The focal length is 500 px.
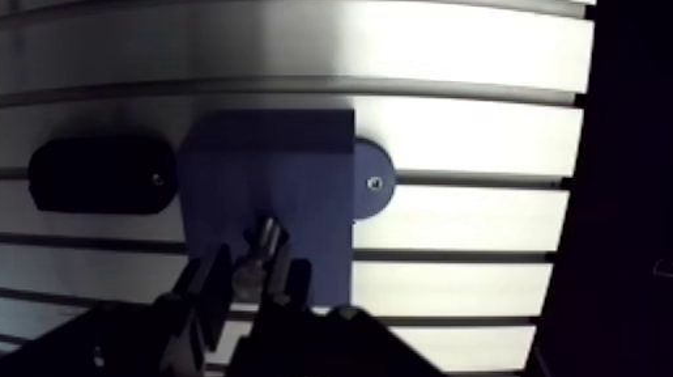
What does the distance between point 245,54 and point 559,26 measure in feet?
0.55

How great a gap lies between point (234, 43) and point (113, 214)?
123mm

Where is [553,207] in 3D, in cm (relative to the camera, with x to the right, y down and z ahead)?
(12.8, 1.0, 27.8)

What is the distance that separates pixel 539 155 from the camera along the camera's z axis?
10.46 inches

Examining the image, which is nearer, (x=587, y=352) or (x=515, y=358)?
(x=515, y=358)

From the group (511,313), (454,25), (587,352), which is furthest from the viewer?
(587,352)

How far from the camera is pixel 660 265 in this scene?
4.583 ft

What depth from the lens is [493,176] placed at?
280mm

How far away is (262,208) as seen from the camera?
8.18 inches

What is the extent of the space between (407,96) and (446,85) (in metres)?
0.02

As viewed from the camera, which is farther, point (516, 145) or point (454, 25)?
point (516, 145)

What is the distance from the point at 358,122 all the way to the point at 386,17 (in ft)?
0.19

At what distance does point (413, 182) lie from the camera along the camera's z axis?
10.99 inches

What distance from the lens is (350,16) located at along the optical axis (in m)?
0.24

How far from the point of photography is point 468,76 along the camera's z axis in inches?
9.86

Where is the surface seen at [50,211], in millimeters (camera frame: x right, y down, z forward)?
(-190, 13, 293)

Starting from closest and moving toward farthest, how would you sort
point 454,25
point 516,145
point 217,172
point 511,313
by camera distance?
point 217,172
point 454,25
point 516,145
point 511,313

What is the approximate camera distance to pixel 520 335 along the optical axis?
316 mm

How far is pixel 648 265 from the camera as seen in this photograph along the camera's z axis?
140.3cm

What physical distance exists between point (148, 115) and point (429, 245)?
0.586ft

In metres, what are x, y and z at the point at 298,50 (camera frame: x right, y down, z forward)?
(-0.019, -0.070, 0.249)

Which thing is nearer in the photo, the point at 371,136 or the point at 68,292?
the point at 371,136

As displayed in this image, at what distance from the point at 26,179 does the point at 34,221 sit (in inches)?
1.20
